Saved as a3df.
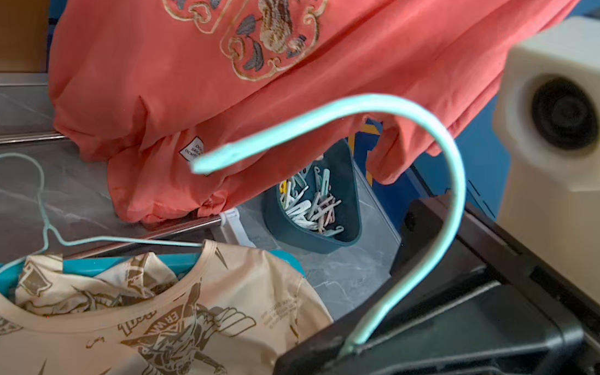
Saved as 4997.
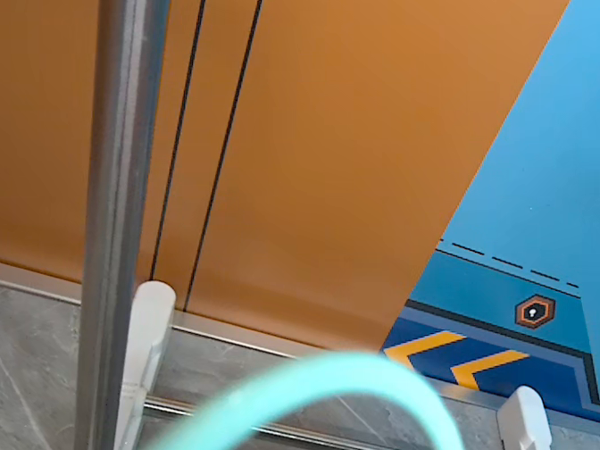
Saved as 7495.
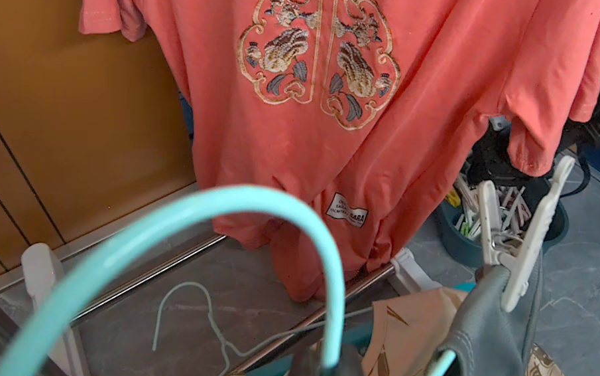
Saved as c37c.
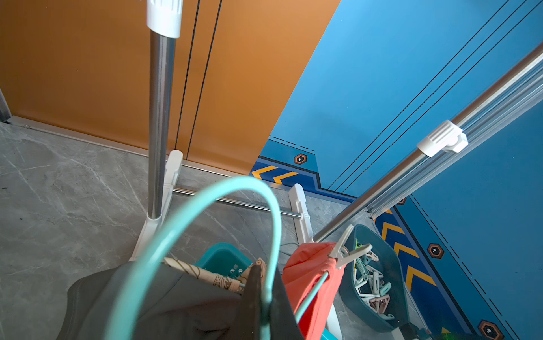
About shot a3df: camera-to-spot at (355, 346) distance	11.3 cm.
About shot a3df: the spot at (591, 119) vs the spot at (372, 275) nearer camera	The spot at (591, 119).
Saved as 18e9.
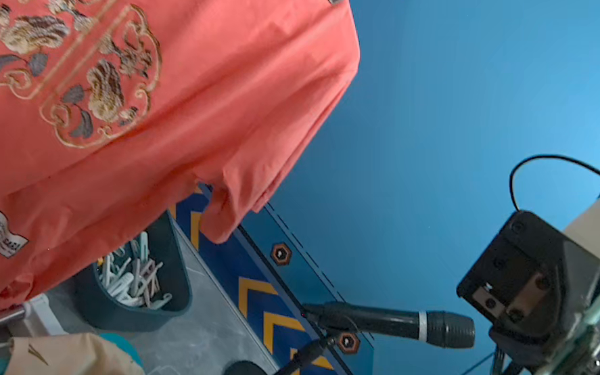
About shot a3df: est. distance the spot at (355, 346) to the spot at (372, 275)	57.2 cm.
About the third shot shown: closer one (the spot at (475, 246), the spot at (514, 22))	The spot at (514, 22).
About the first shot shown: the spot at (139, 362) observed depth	30.8 cm.
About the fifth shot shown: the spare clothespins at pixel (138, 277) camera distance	66.8 cm.
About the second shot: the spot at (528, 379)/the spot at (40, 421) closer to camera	The spot at (40, 421).
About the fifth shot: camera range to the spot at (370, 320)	66.8 cm.
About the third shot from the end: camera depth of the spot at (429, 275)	60.3 cm.
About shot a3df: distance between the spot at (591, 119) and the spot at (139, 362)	33.9 cm.
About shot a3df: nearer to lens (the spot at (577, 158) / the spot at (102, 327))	The spot at (577, 158).
